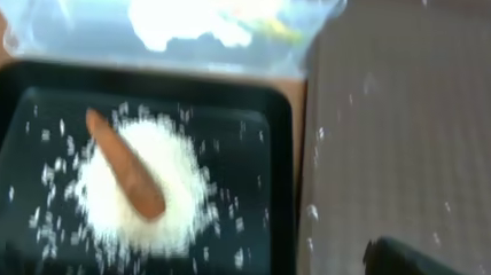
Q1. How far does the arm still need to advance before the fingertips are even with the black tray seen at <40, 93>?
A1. 11 inches

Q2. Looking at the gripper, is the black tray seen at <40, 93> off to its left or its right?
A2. left

